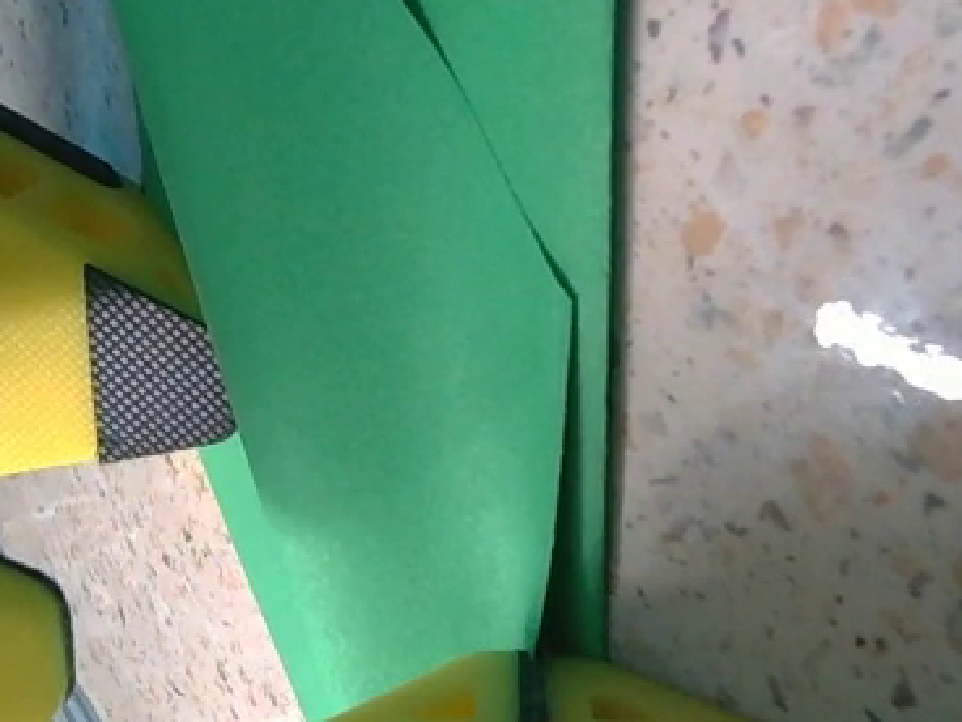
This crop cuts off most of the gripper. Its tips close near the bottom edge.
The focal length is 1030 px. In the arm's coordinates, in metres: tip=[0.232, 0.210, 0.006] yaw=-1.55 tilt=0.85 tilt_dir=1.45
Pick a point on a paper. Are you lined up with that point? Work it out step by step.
Paper: at (393, 215)
Spot straight below the gripper: (564, 694)
Error right in the image ≈ -0.017 m
Error up in the image ≈ 0.043 m
Image right, in the arm's axes = (cos(yaw), sin(yaw)) = (cos(-1.55), sin(-1.55)) = (0.021, -1.000)
Image up, in the arm's axes = (-sin(yaw), cos(yaw)) = (1.000, 0.021)
Move = error right × image right + error up × image up = -0.017 × (0.021, -1.000) + 0.043 × (1.000, 0.021) = (0.043, 0.018) m
Target = tip + move = (0.232, 0.210) + (0.043, 0.018) = (0.275, 0.228) m
Distance to move = √(0.043² + 0.018²) = 0.047 m
Lined up (within 0.02 m)? 0.047 ≥ 0.02, so no
